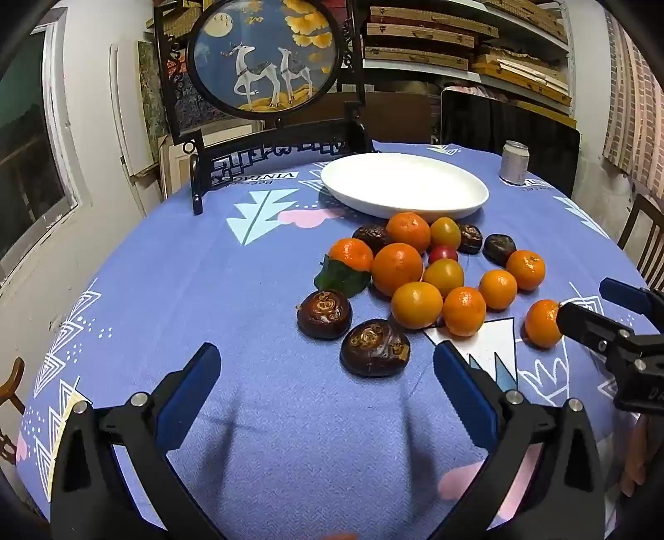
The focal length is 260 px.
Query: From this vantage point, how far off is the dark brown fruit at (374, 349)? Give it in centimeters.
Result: 15.5 centimeters
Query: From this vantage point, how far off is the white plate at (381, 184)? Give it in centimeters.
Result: 39.6 centimeters
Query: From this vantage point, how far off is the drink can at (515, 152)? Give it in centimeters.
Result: 38.5 centimeters
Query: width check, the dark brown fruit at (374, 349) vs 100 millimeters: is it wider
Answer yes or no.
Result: no
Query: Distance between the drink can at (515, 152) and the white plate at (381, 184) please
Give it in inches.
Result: 12.6 inches
